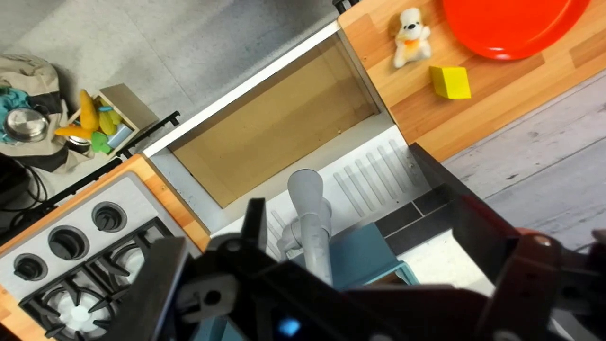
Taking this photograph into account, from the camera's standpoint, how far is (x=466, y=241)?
0.151 metres

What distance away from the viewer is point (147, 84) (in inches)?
38.63

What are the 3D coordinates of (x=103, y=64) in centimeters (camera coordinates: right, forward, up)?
(-55.0, 96.2, 29.4)

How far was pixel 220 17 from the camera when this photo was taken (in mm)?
926

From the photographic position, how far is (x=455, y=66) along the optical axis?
44.5 centimetres

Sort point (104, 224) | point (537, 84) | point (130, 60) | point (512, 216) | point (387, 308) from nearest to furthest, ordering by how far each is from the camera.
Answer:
point (387, 308) < point (512, 216) < point (537, 84) < point (104, 224) < point (130, 60)

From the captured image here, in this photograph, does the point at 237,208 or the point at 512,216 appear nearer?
the point at 512,216

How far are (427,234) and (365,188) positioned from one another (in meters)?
0.109

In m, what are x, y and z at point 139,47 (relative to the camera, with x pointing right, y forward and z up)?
(-0.445, 0.948, 0.337)

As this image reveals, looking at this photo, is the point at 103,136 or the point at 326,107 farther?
the point at 103,136

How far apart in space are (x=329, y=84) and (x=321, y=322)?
50.5 centimetres

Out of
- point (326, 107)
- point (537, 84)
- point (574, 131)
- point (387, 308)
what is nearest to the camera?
point (387, 308)

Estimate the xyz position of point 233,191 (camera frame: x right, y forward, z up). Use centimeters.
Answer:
(-12.3, 61.2, -3.6)

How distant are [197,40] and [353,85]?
0.580 meters

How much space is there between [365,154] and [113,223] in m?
0.372

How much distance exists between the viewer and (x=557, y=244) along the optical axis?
0.119 meters

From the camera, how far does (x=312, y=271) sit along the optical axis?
0.289 meters

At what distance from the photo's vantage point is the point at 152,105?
1.001m

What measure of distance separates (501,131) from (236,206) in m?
0.412

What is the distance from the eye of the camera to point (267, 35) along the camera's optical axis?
942 millimetres

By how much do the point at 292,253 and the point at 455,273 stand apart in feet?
0.678

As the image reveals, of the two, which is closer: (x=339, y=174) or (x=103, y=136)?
(x=339, y=174)

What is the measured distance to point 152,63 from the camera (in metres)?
0.963
